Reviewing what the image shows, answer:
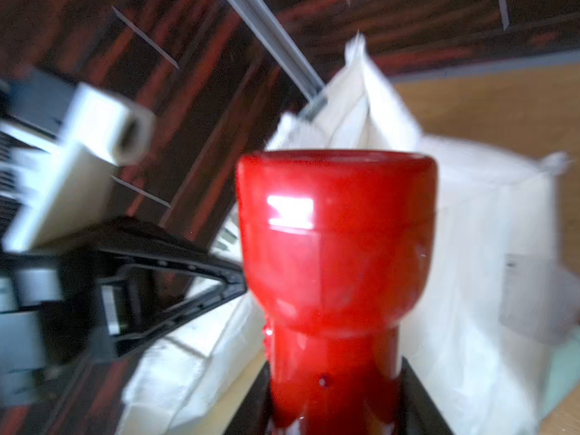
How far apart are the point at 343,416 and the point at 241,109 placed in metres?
0.65

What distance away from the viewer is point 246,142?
66.5 centimetres

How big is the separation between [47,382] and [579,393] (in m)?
0.38

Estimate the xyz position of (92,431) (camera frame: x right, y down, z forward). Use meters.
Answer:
(-0.361, 0.370, 0.575)

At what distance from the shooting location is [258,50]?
0.63 metres

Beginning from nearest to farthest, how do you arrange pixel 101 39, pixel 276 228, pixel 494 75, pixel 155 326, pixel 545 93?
1. pixel 276 228
2. pixel 155 326
3. pixel 545 93
4. pixel 494 75
5. pixel 101 39

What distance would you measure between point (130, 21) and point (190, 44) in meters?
0.10

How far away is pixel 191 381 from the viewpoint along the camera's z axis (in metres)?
0.19

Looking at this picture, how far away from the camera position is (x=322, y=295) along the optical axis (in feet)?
0.19

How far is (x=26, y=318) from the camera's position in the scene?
0.14 metres

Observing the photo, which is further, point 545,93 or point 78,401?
point 78,401

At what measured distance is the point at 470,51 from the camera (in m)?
0.42

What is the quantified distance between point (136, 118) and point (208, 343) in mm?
130

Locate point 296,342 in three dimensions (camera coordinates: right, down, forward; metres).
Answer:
(0.002, 0.027, 0.066)

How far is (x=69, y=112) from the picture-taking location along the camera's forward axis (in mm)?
149

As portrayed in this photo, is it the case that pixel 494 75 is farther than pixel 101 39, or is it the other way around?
pixel 101 39

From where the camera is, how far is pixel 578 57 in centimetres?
31.7

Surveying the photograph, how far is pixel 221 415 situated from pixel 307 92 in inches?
26.30

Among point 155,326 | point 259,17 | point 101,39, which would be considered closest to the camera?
point 155,326

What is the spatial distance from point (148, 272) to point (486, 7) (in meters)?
0.51

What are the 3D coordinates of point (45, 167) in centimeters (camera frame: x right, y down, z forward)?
(-11.9, -2.3, 15.5)

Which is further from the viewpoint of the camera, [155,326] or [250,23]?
[250,23]

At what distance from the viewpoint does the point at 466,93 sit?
1.334 feet
